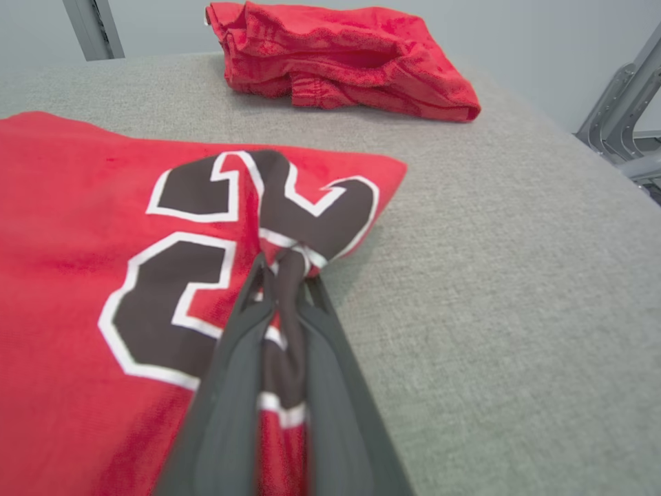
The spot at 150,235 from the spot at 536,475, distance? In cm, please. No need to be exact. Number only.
14
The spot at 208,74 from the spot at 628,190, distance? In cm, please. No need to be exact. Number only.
28
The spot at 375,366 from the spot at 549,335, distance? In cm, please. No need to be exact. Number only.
6
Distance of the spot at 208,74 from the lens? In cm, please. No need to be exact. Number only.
25
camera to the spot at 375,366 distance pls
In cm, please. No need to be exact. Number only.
11
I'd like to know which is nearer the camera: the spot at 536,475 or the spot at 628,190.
spot at 536,475
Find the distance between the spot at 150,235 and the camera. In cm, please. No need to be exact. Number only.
11
